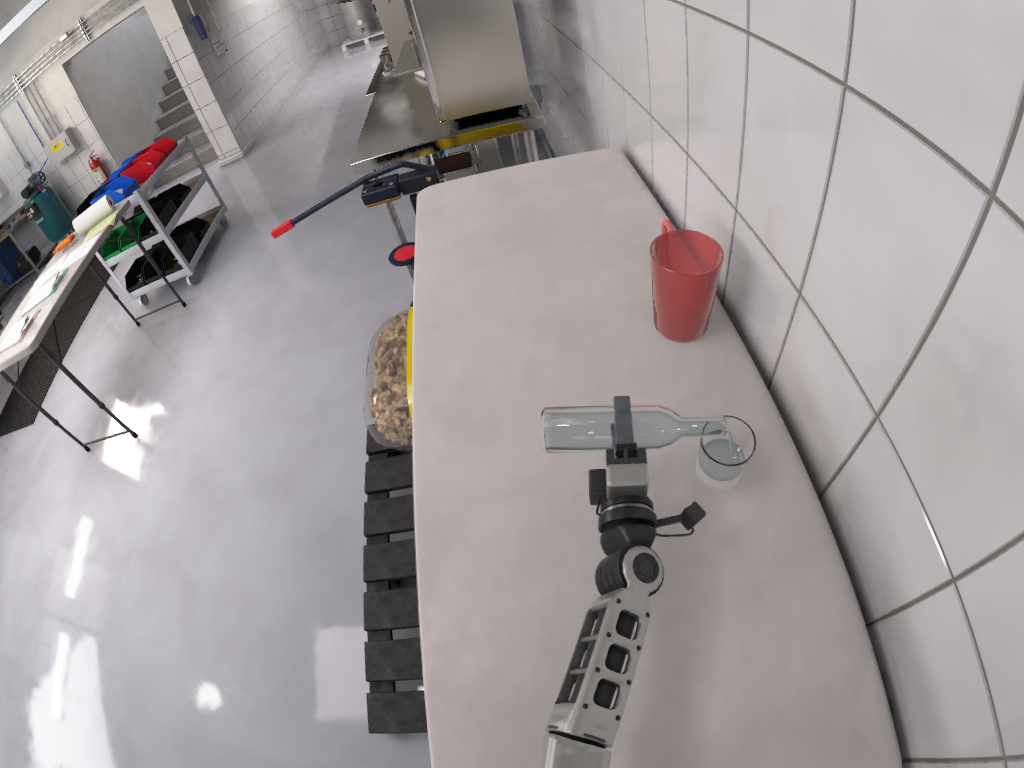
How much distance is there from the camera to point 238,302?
2.812m

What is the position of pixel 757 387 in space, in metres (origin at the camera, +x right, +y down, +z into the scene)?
(0.417, 0.006, 0.784)

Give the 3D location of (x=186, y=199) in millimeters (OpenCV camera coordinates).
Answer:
(-2389, -1354, 2976)

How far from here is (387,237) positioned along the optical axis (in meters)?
2.876

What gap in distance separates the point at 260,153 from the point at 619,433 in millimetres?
5559

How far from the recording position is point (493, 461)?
795 millimetres

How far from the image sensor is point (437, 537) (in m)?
0.730

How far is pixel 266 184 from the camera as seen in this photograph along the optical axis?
155.03 inches

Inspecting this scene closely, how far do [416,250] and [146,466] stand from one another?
6.768 feet

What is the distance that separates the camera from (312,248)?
9.831 ft

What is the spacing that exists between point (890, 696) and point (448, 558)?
2.252 ft

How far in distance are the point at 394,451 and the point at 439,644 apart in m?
1.279

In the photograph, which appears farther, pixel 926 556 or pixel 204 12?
pixel 204 12

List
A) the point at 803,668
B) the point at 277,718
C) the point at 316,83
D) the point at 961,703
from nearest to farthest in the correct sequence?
1. the point at 961,703
2. the point at 803,668
3. the point at 277,718
4. the point at 316,83

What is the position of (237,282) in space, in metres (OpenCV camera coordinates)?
(-1.835, -0.678, 2.967)

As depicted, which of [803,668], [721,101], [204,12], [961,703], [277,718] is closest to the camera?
[961,703]

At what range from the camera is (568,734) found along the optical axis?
14.98 inches

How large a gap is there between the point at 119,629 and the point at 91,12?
18.856 ft

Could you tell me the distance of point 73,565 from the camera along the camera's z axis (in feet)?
5.925

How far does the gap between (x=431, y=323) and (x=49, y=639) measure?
2683mm

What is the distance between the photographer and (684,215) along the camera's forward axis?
3.393ft

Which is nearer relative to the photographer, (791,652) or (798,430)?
(791,652)

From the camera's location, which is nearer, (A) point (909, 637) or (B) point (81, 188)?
(A) point (909, 637)
